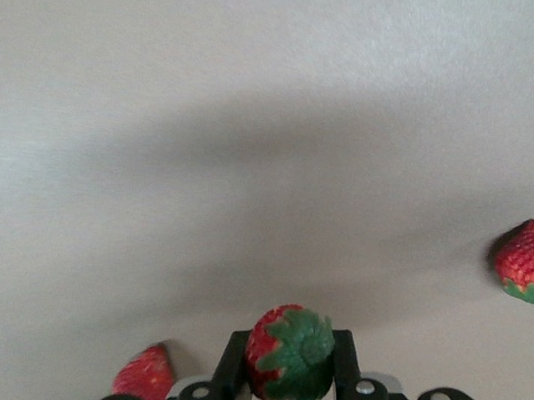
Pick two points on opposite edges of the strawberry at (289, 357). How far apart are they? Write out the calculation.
Actual size ≈ 2.8 cm
Edges: (245, 357), (333, 357)
Size in pixels = 333 − 245 = 88 px
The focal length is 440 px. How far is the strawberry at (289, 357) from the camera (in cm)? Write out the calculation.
Distance from the camera = focal length × actual size ÷ size in pixels = 440 × 2.8 ÷ 88 = 14.0 cm
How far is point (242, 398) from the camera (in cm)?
13.8
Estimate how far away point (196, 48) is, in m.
0.201
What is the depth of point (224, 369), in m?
0.131
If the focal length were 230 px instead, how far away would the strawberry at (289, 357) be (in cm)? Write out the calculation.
Distance from the camera = focal length × actual size ÷ size in pixels = 230 × 2.8 ÷ 88 = 7.3 cm
